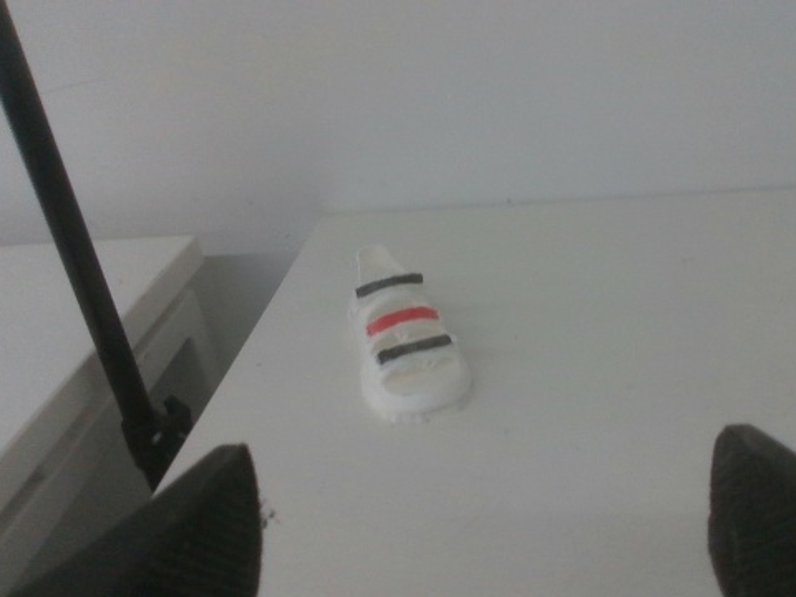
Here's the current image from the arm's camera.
**Question:** Give me the side offset to the shoe, measured from the fingertips.
**Answer:** Left 3.7 cm

**Question:** What depth does the camera see the shoe at?
**Answer:** About 41.1 cm

